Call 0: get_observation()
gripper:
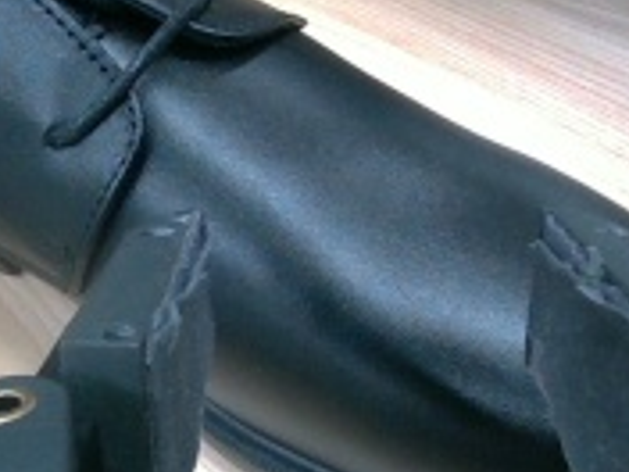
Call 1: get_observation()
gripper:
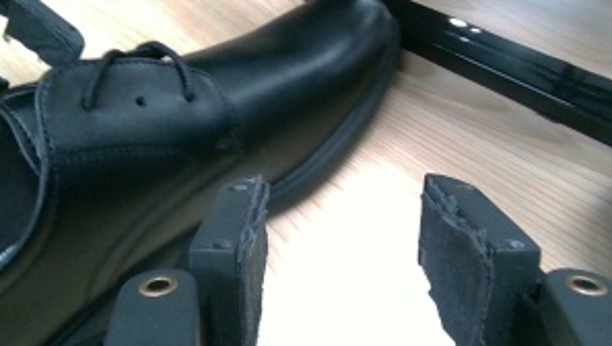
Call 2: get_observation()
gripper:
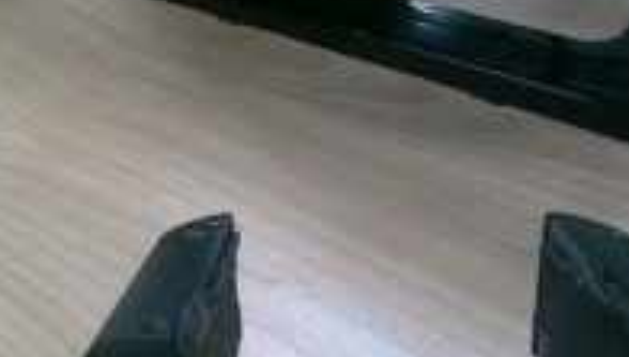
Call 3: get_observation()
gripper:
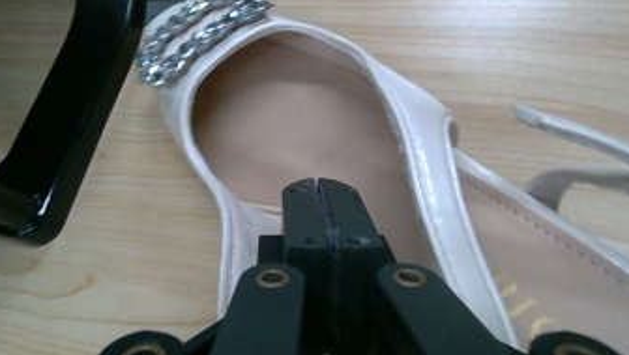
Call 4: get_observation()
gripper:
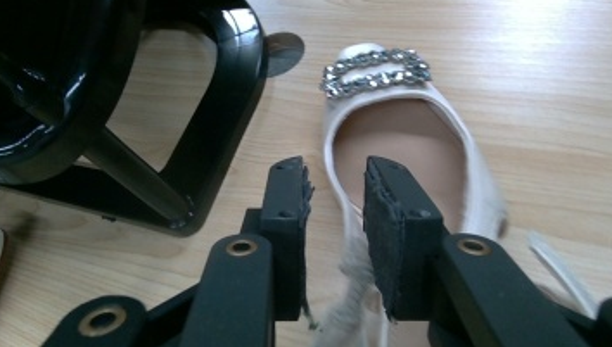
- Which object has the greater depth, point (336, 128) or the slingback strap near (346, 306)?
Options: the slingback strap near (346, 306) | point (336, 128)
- point (336, 128)
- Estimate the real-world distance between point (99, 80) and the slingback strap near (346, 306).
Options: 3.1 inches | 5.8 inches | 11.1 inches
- 5.8 inches
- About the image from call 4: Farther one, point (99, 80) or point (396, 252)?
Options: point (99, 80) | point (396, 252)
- point (99, 80)
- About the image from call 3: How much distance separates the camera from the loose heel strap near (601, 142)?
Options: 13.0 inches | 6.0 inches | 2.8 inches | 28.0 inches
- 6.0 inches
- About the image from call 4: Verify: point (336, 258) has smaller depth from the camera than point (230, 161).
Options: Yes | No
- Yes
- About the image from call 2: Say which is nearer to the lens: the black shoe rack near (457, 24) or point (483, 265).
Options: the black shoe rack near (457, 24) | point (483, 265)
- point (483, 265)
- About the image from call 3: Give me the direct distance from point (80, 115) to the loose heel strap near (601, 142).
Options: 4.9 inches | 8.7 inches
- 8.7 inches
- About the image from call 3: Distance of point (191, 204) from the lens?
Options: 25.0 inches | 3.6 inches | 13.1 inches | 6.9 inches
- 6.9 inches
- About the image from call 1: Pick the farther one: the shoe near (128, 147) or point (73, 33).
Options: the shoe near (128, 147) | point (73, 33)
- point (73, 33)
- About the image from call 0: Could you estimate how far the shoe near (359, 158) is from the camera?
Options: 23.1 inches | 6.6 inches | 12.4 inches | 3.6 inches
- 6.6 inches
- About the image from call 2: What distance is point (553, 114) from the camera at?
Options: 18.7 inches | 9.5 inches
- 9.5 inches
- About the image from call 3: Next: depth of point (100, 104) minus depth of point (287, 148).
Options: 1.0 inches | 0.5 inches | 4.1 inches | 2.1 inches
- 1.0 inches
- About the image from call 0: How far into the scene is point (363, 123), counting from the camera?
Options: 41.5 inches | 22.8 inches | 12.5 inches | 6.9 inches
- 6.9 inches
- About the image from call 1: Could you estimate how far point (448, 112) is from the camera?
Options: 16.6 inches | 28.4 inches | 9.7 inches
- 9.7 inches
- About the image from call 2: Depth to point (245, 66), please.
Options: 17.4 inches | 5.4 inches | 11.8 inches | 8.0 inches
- 11.8 inches
